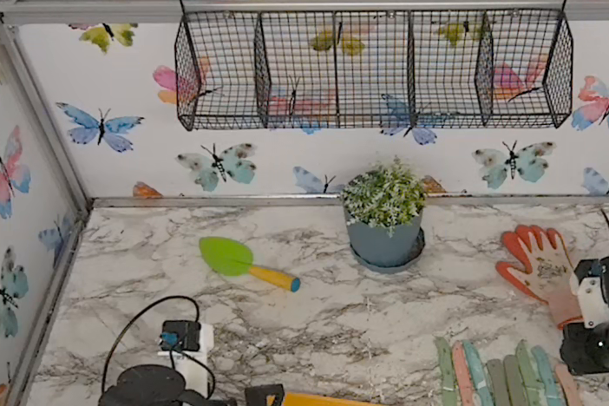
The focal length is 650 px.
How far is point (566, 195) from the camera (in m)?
1.280
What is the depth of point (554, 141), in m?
1.197
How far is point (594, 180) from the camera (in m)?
1.249
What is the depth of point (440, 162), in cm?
122.8
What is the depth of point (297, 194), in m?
1.276
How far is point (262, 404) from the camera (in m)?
0.661
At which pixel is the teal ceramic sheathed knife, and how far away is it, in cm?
(476, 370), 100.2 cm
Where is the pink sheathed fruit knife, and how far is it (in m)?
(461, 368), 1.002 m
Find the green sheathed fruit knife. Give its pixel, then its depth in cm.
(444, 343), 103.7 cm
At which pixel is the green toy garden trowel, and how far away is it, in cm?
(230, 257), 115.5 cm
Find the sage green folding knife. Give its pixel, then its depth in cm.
(495, 374), 100.1 cm
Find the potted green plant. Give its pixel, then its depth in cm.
(384, 204), 101.2 cm
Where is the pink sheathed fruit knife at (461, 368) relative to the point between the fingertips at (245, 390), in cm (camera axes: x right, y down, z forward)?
28.8, 1.3, 24.6
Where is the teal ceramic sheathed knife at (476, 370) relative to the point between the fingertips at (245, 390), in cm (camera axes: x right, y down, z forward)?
31.1, 1.7, 24.6
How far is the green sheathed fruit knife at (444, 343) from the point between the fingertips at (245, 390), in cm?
38.7
